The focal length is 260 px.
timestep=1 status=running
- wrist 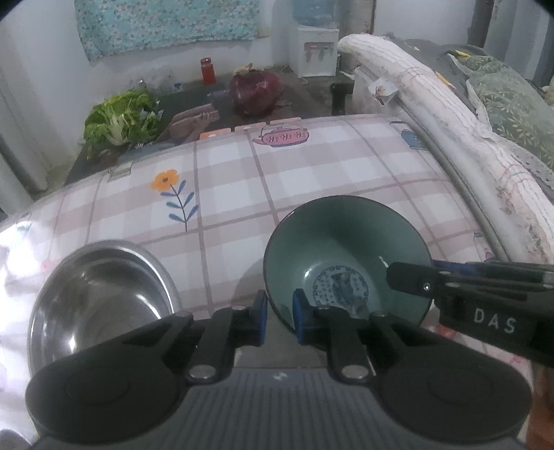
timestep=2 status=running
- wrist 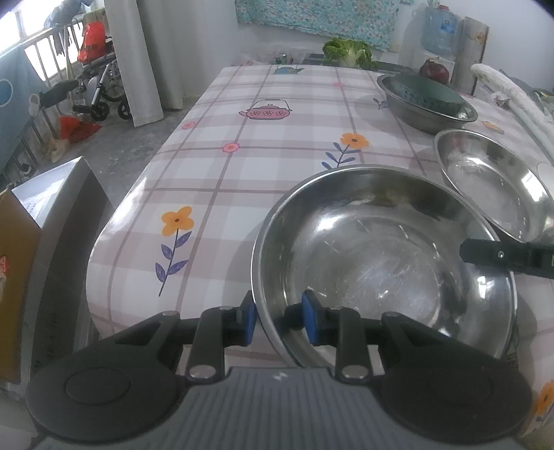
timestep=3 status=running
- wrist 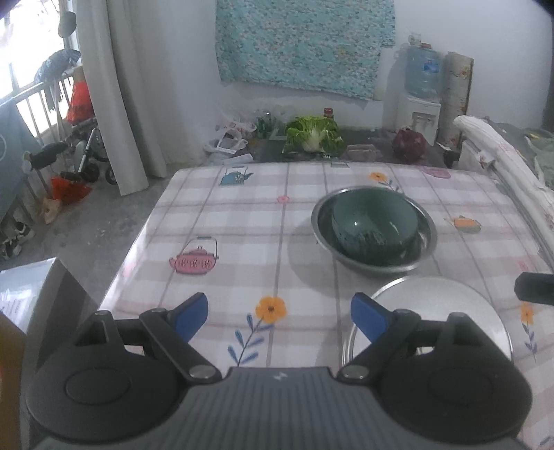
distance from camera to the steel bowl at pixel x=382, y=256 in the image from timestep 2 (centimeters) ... 18.5
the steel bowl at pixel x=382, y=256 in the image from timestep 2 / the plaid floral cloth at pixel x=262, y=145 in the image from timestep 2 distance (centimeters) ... 19.0
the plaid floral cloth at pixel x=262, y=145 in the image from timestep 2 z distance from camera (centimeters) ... 29.3
